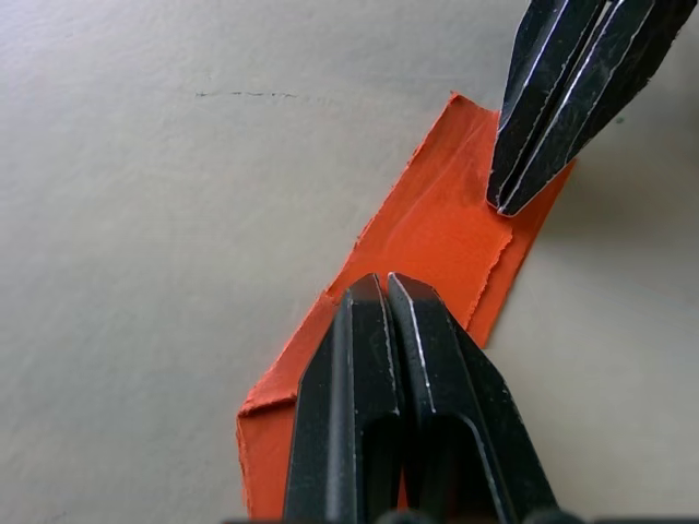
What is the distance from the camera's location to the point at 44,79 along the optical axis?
0.452 ft

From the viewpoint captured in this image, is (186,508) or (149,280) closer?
(186,508)

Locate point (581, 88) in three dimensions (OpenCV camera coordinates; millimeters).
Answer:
(51, -38, 94)

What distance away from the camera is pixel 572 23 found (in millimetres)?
94

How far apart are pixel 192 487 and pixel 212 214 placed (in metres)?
0.065

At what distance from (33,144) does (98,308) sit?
2.38 inches

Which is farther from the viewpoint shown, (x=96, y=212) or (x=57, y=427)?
(x=96, y=212)

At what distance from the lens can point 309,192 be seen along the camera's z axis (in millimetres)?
119

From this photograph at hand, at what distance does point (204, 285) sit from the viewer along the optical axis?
0.349ft

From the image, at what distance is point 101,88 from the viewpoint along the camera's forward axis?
0.136 metres

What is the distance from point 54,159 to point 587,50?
5.59 inches

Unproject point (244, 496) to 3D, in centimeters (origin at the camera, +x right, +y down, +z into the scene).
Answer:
(-2.1, 4.8, 8.6)

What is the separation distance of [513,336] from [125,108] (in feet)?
0.426

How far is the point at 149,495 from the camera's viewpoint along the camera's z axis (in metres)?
0.086

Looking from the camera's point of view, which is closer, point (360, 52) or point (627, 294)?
point (627, 294)

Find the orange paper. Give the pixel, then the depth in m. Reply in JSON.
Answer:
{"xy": [437, 235], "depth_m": 0.113}

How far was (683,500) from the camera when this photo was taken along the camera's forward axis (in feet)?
0.289

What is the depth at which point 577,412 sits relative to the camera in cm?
9.5
